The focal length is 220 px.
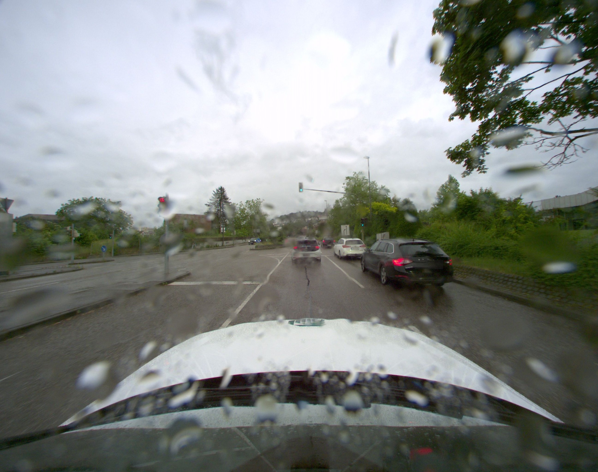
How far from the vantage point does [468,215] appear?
15827mm

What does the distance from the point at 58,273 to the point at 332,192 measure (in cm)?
2002

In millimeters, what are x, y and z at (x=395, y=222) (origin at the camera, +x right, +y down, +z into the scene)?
(8118, -1079, 19715)

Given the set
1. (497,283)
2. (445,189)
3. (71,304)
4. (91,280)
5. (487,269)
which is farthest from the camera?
(445,189)

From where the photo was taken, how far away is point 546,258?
18.1 feet

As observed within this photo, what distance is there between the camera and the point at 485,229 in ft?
43.4

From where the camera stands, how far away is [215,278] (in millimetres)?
8662

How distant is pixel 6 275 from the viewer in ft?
35.3

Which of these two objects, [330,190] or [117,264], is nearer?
[117,264]

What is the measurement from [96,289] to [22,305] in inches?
63.6

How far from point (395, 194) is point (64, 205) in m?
91.7

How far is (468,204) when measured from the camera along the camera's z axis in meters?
15.7

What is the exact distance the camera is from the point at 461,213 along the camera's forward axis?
54.8 feet

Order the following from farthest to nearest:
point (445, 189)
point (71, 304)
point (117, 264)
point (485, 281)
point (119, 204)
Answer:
point (119, 204), point (445, 189), point (117, 264), point (485, 281), point (71, 304)

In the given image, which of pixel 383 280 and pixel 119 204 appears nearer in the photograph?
pixel 383 280

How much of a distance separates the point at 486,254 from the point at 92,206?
270ft

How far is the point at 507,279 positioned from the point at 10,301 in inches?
527

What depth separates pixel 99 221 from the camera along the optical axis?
5916 centimetres

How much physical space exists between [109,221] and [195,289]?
245 feet

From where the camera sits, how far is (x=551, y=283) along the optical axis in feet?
17.0

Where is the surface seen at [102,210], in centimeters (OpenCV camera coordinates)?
(-5357, -650, 5956)

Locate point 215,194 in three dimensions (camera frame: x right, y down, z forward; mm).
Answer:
(-28605, -12952, 72918)

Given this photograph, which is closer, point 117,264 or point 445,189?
point 117,264
